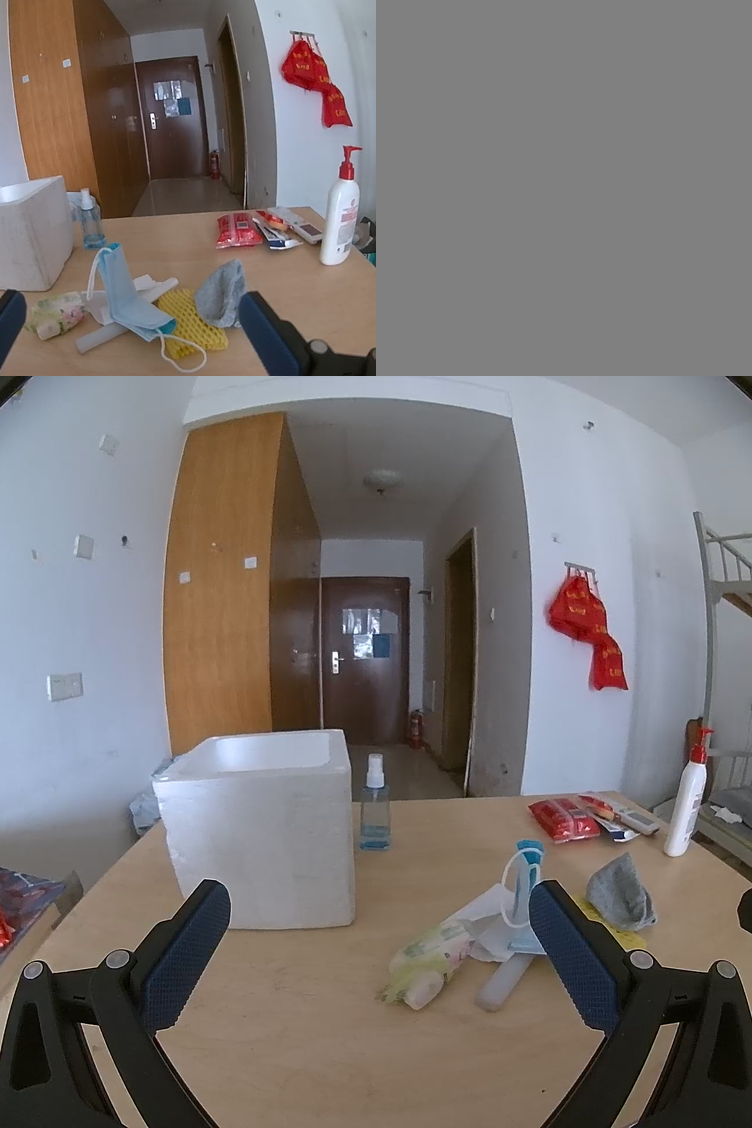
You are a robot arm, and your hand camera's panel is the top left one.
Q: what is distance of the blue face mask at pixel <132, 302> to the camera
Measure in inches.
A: approximately 11.6 in
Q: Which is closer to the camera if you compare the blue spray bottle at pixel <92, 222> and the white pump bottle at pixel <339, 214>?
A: the white pump bottle
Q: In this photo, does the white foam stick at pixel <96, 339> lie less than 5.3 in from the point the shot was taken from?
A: nope
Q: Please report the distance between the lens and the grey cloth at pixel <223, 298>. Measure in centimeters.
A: approximately 28.2 cm
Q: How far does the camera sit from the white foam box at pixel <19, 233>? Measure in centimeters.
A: approximately 31.1 cm
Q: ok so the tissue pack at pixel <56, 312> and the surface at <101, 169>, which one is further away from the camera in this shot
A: the surface at <101, 169>
